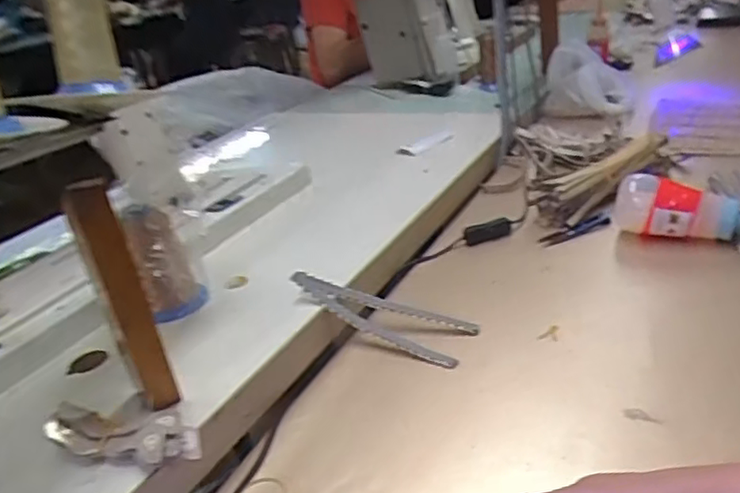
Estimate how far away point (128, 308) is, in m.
0.460
